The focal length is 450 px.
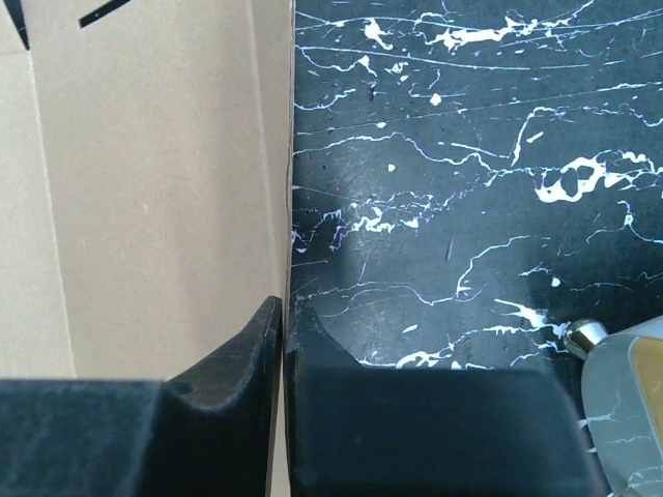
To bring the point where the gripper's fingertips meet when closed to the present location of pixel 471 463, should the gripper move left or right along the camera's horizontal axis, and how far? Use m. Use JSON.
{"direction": "right", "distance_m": 0.025}

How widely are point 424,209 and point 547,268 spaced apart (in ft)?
0.282

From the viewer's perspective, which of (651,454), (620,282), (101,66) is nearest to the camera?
(651,454)

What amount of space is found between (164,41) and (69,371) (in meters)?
0.209

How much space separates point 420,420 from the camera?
1.25 inches

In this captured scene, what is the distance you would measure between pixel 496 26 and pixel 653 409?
0.219 metres

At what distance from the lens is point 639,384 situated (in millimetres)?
193

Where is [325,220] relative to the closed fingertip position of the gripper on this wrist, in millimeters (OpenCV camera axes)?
(12, -37, 134)

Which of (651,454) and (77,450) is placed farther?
(651,454)

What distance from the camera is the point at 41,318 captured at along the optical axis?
0.877 feet

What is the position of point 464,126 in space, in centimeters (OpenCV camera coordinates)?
(8.1, -7.4, 27.8)

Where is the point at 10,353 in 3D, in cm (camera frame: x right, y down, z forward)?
(-20.3, 6.6, 27.0)

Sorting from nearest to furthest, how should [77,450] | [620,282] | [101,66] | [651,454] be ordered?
[77,450] < [651,454] < [101,66] < [620,282]

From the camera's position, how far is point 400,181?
28.1 centimetres

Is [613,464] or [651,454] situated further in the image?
[613,464]

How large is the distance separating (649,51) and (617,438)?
22.3cm

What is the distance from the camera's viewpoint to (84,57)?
0.838 ft

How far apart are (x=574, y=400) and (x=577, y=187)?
0.444ft

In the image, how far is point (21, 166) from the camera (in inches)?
10.27

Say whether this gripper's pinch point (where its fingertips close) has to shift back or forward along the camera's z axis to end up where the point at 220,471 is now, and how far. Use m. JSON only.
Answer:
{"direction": "back", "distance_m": 0.097}

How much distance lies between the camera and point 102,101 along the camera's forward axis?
0.259 metres

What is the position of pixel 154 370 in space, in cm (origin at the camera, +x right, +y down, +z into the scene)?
(-10.8, 7.4, 26.8)

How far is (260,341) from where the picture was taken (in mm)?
100

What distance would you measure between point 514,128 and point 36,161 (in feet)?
0.952

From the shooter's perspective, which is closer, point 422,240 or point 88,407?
point 88,407

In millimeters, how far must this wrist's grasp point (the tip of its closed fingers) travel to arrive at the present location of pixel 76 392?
117

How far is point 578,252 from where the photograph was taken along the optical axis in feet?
0.938
